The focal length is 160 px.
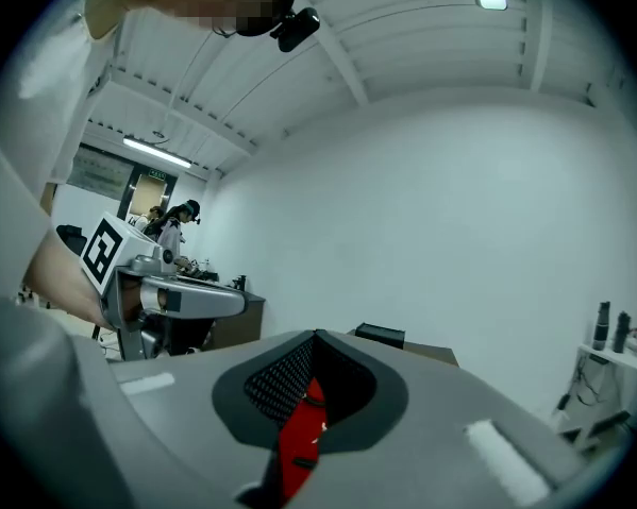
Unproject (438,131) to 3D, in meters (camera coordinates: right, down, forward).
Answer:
(0.888, -0.912, 0.842)

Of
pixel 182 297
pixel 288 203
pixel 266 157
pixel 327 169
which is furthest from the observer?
pixel 266 157

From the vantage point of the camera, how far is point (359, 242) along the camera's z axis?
3.581ft

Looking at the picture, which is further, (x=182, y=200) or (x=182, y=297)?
(x=182, y=200)

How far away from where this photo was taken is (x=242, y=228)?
2.007 metres

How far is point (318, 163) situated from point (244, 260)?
1397 mm

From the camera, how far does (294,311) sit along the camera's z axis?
1.312 meters

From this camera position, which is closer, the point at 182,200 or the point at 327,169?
the point at 327,169

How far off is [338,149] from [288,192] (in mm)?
665

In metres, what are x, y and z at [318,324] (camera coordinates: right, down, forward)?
(0.000, 0.534, 1.160)

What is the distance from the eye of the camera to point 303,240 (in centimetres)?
138.9

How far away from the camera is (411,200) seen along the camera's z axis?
0.927m

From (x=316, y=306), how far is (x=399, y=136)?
1492mm

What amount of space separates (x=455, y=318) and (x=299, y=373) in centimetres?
100.6

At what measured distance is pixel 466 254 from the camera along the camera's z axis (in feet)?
2.312

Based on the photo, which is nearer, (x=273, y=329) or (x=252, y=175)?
(x=273, y=329)

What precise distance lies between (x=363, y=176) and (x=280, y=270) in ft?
3.571

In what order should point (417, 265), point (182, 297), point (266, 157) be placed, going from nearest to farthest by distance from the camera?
point (182, 297)
point (417, 265)
point (266, 157)

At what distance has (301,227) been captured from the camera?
1.428 m

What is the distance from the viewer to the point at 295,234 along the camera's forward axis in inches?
57.54

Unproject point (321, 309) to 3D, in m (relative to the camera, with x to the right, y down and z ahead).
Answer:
(0.024, 0.416, 1.169)

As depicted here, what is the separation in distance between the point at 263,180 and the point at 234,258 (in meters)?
1.125

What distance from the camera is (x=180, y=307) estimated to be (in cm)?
11.2
